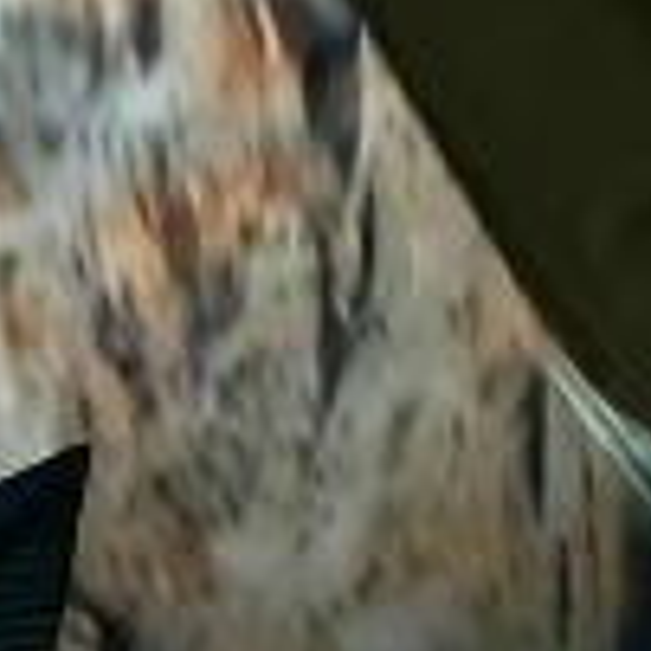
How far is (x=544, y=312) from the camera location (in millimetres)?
305

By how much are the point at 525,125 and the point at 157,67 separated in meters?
0.07

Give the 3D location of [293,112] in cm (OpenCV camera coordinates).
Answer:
(-0.6, -4.0, 28.7)

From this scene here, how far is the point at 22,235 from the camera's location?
0.29 meters

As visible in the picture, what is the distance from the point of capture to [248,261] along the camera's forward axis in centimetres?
29.4

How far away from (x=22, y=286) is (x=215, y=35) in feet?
0.20

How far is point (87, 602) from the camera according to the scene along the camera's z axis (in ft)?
1.03

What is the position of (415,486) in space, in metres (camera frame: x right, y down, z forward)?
(0.018, 0.033, 0.314)

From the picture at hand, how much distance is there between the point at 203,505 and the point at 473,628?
0.06m

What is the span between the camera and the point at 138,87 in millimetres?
283

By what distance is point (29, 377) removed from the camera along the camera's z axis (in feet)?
0.98

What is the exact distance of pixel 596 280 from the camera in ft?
1.00

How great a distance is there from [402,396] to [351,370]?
13mm

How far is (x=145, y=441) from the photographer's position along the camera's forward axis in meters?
0.31

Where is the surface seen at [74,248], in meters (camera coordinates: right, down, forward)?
(-0.047, -0.015, 0.292)

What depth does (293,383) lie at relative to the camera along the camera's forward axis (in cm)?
30.5

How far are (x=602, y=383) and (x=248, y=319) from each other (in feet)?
0.24

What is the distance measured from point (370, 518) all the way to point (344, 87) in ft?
0.29
